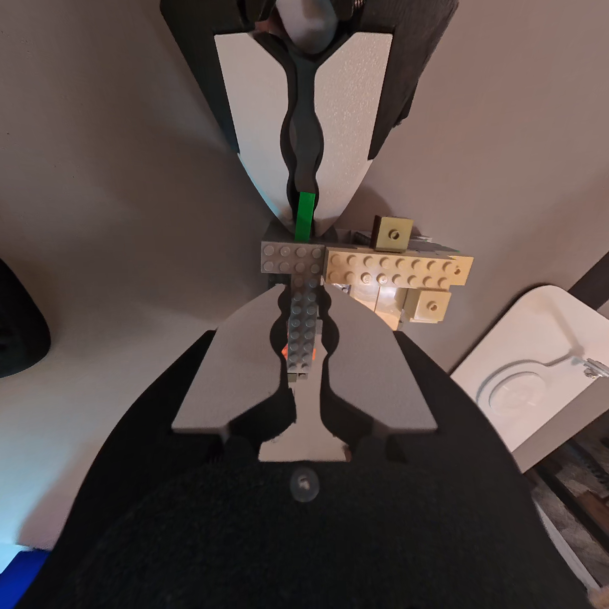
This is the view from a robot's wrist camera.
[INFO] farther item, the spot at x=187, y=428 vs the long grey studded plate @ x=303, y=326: the long grey studded plate @ x=303, y=326
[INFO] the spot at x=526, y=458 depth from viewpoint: 35.7 centimetres
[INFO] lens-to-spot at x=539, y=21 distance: 16.6 centimetres
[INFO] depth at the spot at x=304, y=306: 14.4 centimetres
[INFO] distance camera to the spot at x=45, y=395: 25.0 centimetres
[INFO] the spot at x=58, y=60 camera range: 15.5 centimetres
